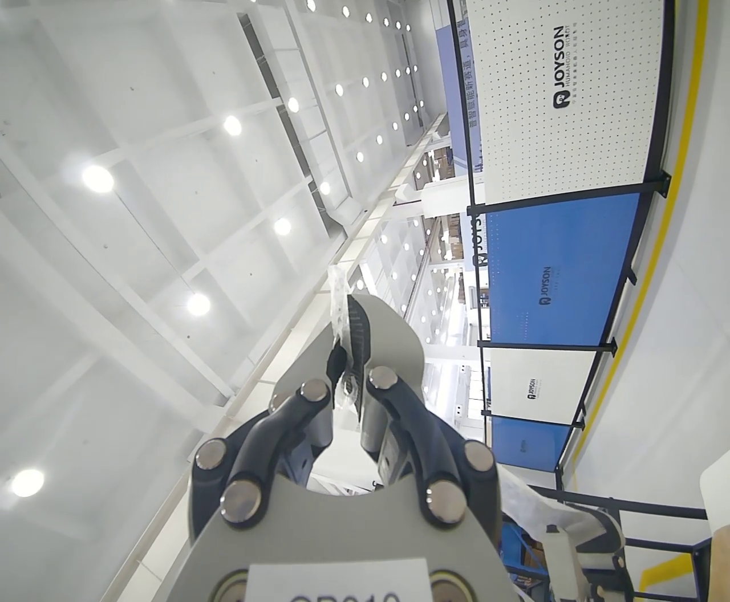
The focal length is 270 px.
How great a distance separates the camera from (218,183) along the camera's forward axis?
4.365 m

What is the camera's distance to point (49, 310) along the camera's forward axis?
2.803 meters

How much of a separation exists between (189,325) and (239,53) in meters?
4.816

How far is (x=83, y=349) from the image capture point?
3.084 m

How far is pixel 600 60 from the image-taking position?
122.7 cm

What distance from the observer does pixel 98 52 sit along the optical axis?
9.851 feet

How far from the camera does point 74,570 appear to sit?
2.759m

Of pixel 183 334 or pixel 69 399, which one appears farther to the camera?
pixel 183 334

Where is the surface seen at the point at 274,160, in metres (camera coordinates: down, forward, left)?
(-2.779, 5.226, 1.571)

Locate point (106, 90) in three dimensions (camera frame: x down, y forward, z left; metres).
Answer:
(-2.714, 3.119, 3.129)

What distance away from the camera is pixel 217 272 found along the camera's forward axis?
437.1cm

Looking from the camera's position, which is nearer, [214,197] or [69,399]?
[69,399]

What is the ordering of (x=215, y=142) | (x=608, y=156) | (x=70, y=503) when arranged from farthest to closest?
(x=215, y=142), (x=70, y=503), (x=608, y=156)

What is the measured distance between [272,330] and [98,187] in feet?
10.246

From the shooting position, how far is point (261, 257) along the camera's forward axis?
16.476ft

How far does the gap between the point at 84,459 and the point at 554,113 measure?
5399 mm

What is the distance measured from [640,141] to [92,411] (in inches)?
214.95

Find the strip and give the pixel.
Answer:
[339,296]
